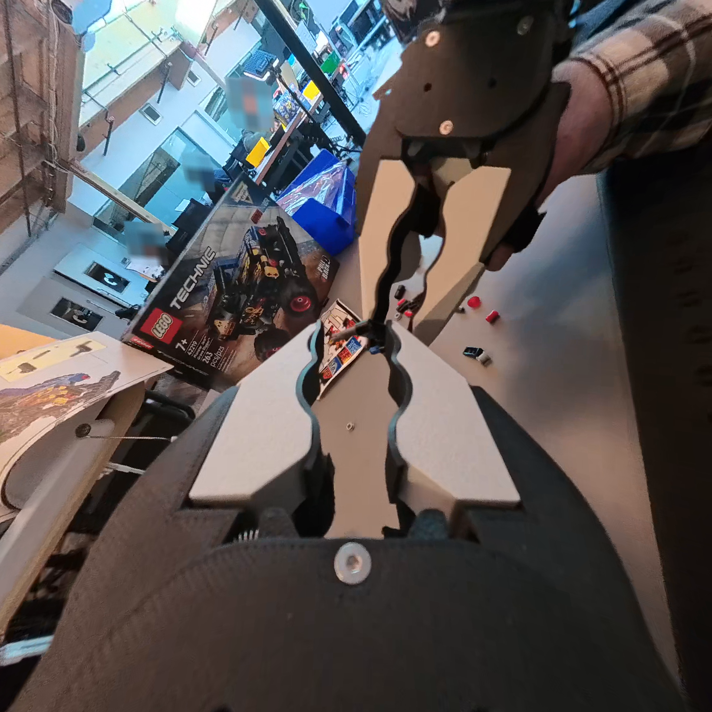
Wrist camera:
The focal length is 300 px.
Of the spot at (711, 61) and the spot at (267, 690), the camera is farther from the spot at (711, 61).
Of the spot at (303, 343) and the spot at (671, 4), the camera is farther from the spot at (671, 4).
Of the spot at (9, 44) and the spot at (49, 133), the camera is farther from the spot at (49, 133).
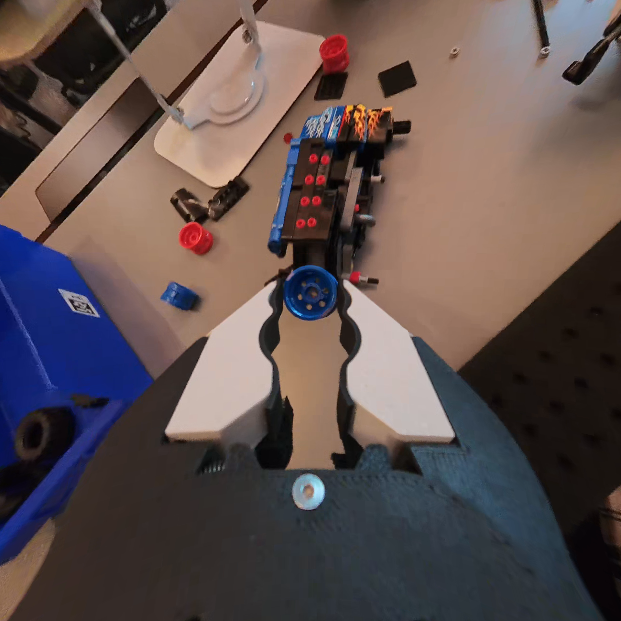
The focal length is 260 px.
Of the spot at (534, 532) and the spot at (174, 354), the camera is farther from the spot at (174, 354).
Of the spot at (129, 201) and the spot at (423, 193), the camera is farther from the spot at (129, 201).
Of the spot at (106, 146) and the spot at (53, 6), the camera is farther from the spot at (106, 146).
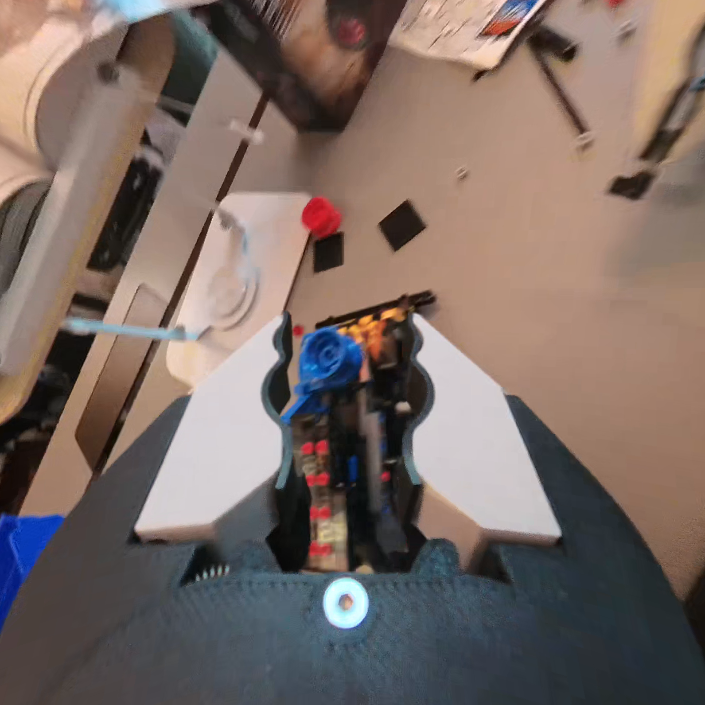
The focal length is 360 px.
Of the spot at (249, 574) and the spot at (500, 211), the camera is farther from the spot at (500, 211).
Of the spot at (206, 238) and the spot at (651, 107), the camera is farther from the spot at (206, 238).
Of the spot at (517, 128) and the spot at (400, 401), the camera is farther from the spot at (517, 128).
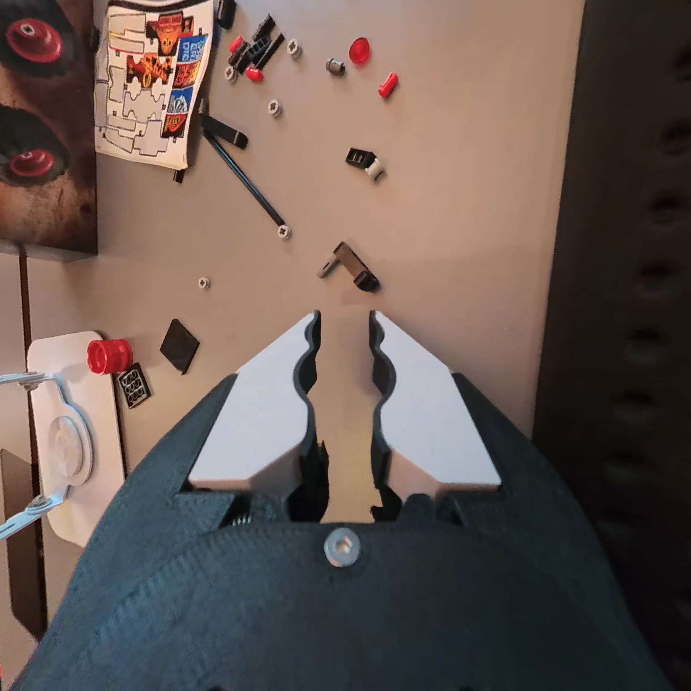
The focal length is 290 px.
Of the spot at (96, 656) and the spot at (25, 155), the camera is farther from the spot at (25, 155).
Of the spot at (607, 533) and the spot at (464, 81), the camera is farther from the spot at (464, 81).
